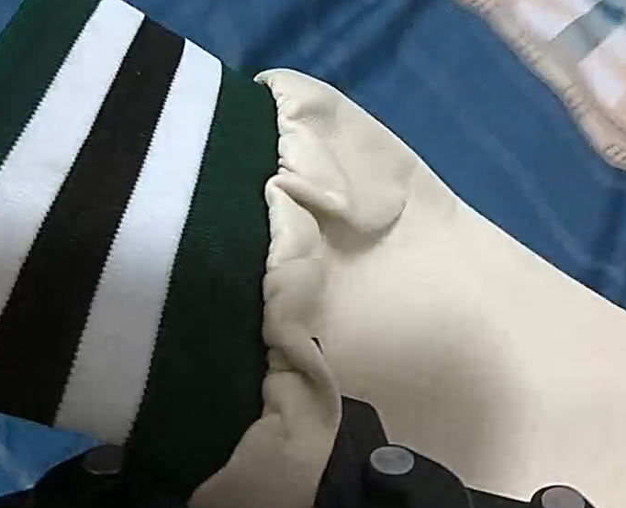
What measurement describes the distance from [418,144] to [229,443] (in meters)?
0.234

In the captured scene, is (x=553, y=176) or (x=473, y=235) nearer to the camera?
(x=473, y=235)

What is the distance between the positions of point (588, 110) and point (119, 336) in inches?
13.63

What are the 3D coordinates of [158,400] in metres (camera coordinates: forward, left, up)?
(0.079, 0.022, -0.022)

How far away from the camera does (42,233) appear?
0.240 feet

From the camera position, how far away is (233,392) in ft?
0.281

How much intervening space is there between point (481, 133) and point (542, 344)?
0.468ft

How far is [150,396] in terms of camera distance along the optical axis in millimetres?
79

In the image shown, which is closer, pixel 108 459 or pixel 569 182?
pixel 108 459

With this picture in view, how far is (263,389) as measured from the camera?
89 mm

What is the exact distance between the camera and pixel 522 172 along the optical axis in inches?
11.68

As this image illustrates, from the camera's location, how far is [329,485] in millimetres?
80

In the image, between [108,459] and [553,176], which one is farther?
[553,176]

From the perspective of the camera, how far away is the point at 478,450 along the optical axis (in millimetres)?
176

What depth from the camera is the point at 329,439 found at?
0.287 ft

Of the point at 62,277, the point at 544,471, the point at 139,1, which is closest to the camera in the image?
the point at 62,277

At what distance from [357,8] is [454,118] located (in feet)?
0.284

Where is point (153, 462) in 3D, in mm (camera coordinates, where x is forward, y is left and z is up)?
(79, 23, -32)

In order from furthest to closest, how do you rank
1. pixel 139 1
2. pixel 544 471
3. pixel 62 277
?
pixel 139 1 > pixel 544 471 > pixel 62 277

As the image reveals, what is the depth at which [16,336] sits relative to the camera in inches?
2.71

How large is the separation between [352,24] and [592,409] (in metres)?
0.237

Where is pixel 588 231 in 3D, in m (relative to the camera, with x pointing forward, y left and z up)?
(0.290, -0.156, 0.009)

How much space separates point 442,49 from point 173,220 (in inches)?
11.06
